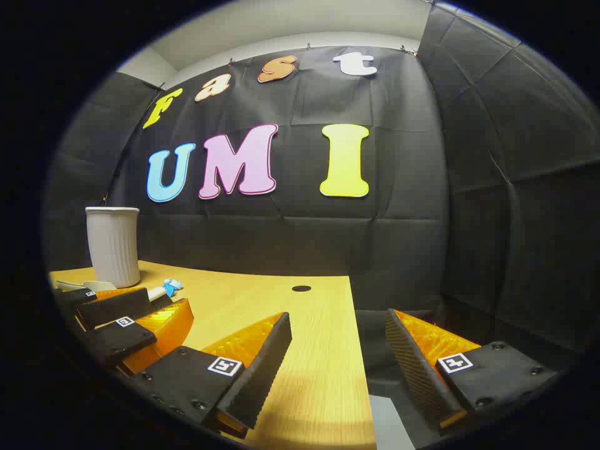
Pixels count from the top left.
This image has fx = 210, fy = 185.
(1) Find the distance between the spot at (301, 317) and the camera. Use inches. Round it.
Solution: Estimated at 14 in.
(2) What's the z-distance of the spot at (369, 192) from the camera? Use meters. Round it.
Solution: The camera is 0.64 m from the spot at (369, 192).
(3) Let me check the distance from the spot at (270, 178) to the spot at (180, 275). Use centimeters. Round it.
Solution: I'd say 54 cm.
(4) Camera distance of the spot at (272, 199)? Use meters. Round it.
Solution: I'd estimate 0.69 m.
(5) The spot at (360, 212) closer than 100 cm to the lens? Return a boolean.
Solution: true
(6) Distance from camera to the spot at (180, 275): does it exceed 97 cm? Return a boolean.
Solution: false
